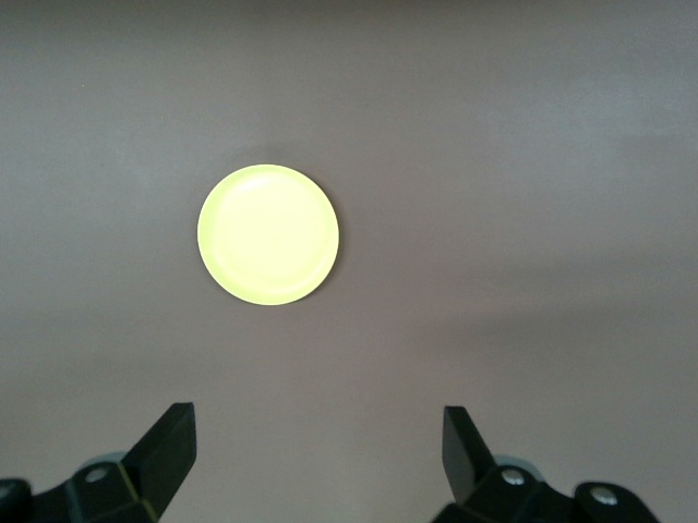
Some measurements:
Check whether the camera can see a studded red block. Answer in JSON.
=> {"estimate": false}
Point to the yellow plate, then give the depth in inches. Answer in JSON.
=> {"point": [268, 232], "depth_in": 22}
